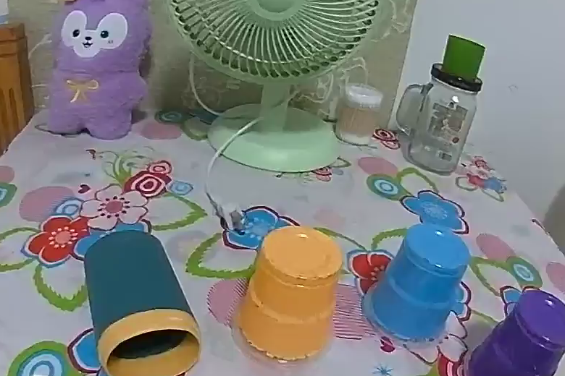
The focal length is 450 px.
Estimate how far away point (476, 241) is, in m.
0.458
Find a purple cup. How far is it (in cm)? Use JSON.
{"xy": [512, 364], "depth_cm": 26.6}
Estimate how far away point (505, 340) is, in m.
0.272
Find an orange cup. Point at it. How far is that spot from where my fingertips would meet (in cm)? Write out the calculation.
Where the fingertips would meet: at (244, 369), depth ≈ 13.1 cm
Orange cup: at (290, 298), depth ≈ 27.8 cm
Ahead = object depth - fingertip depth = 27.8 - 13.1 = 14.7 cm
Right of the fingertips ≈ 2.9 cm
Down from the fingertips ≈ -0.6 cm
Distance = √(ahead² + right² + down²) = √(14.7² + 2.9² + (-0.6)²) = 15.0 cm
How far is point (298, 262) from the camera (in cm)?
27.8
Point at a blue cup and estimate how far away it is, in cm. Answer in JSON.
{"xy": [411, 298], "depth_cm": 31.2}
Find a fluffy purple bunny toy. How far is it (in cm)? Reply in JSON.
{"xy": [101, 34], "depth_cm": 49.1}
